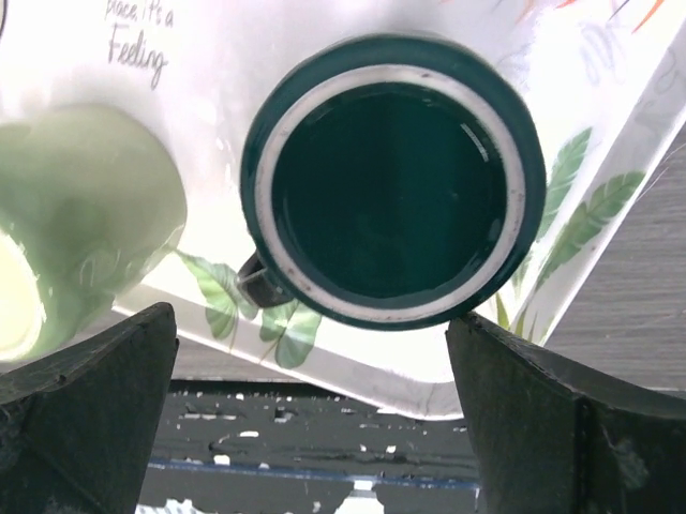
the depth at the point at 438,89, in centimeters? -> 10.9cm.
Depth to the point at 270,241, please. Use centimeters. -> 12.7cm.
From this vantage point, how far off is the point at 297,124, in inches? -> 4.5in.
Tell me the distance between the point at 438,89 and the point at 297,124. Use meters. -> 0.035m.
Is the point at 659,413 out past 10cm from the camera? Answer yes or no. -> No.
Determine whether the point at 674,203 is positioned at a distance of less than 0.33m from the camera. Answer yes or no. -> Yes.
